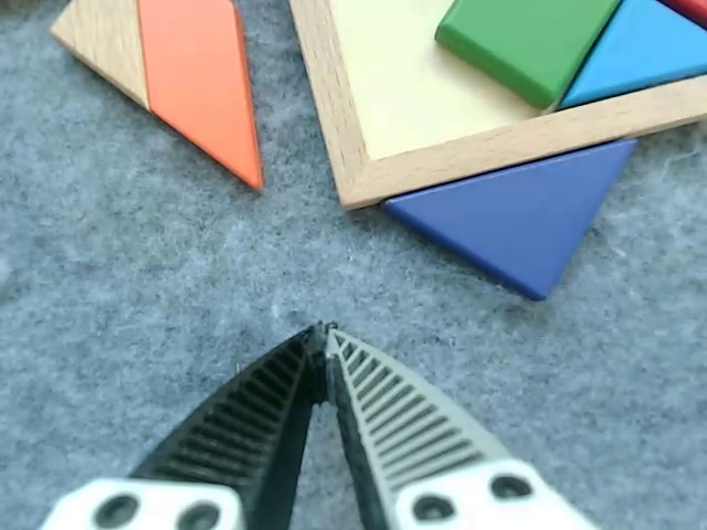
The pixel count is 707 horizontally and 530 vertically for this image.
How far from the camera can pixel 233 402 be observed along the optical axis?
98 millimetres

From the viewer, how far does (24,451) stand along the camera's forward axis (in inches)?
5.24

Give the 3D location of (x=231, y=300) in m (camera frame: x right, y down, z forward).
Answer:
(-0.032, 0.009, 0.133)

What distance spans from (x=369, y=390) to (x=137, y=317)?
0.231ft

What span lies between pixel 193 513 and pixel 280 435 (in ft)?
0.075

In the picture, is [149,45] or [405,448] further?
[149,45]

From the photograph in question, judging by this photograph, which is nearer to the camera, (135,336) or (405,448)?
(405,448)

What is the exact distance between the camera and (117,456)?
13.2 centimetres

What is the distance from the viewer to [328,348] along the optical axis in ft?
0.392

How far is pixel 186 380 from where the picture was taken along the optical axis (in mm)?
133

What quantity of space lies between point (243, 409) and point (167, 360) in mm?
45

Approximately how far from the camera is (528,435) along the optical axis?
0.129 metres

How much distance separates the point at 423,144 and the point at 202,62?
60 millimetres

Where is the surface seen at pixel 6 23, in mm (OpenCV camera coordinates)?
(-97, -68, 139)

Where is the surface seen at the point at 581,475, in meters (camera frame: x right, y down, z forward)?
(0.059, 0.054, 0.128)

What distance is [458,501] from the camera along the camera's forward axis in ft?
0.231

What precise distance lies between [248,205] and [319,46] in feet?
0.148

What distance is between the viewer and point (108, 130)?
13.7 centimetres

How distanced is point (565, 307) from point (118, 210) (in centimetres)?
12.1

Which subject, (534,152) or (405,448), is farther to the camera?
(534,152)

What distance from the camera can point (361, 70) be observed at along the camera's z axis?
0.134 meters
